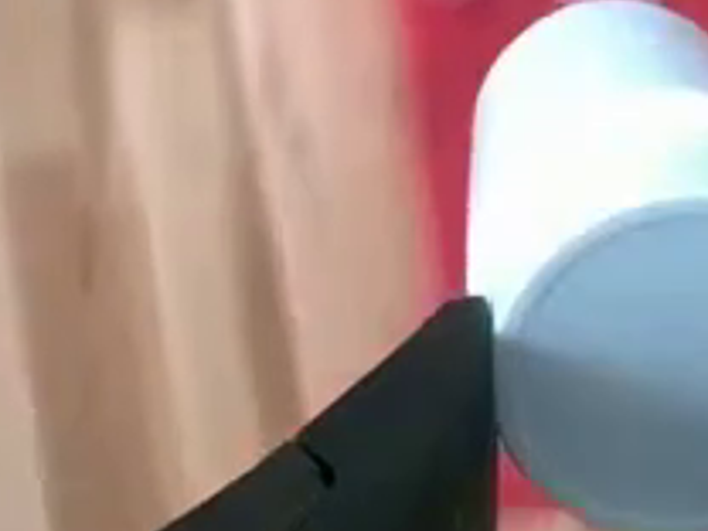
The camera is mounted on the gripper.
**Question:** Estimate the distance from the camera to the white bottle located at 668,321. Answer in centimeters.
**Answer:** 9.1 centimeters

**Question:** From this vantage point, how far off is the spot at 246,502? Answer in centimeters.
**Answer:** 7.1 centimeters

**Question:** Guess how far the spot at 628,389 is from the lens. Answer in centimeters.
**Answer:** 9.4 centimeters

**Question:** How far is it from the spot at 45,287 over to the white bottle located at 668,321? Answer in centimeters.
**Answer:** 35.1 centimeters

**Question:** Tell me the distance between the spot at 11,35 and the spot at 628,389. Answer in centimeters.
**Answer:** 37.7 centimeters

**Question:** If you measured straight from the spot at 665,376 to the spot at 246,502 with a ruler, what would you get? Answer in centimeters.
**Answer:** 3.9 centimeters

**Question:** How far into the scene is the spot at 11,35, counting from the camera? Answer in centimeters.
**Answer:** 42.8 centimeters

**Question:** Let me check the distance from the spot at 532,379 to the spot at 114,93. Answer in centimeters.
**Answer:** 35.5 centimeters

